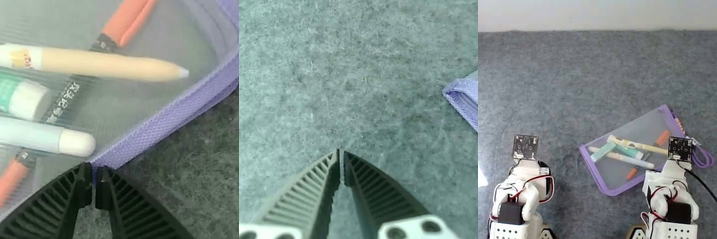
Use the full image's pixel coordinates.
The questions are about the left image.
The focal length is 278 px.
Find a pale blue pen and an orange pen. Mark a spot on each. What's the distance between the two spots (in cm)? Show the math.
Pale blue pen: at (10, 137), depth ≈ 13.3 cm
Orange pen: at (130, 14), depth ≈ 14.2 cm
Offset across the image ≈ 8.5 cm
Depth offset = 14.2 - 13.3 = 0.9 cm
Total distance = √(offset across the image² + depth offset²) = √(8.5² + 0.9²) = 8.5 cm
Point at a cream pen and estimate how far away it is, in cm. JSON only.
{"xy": [96, 62], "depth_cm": 13.7}
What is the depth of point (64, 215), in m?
0.096
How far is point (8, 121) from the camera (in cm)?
13.4
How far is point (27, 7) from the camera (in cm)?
15.6
